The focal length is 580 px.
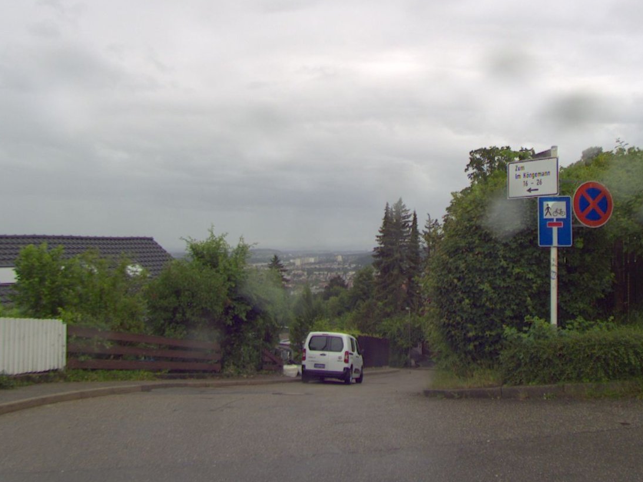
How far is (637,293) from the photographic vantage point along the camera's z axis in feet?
29.2

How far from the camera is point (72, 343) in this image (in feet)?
37.0

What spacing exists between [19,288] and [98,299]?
4.88 feet

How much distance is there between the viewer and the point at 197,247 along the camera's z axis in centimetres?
2006

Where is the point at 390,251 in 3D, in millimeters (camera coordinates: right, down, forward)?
(8091, 1204, 68751)

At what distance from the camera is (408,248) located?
67.8 m

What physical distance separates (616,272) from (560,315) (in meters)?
1.92

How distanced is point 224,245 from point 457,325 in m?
12.1

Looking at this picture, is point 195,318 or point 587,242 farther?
point 195,318

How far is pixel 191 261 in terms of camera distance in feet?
62.1

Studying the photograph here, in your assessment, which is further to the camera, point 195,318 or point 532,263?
point 195,318

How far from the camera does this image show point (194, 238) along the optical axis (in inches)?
797

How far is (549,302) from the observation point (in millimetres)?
7879

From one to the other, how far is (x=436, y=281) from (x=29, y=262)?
26.3 ft

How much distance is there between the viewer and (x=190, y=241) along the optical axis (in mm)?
19869

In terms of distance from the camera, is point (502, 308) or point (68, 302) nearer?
point (502, 308)

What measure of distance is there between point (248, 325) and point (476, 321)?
13.0 metres

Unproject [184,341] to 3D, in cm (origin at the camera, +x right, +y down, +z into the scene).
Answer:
(-367, 260, 1585)

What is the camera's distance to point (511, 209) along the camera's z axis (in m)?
8.42

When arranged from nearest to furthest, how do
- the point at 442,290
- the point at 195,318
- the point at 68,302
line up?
the point at 442,290 < the point at 68,302 < the point at 195,318

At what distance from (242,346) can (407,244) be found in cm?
4756

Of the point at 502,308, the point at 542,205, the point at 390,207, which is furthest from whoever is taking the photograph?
the point at 390,207

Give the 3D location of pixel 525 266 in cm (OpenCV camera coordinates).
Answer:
(276, 34, 782)
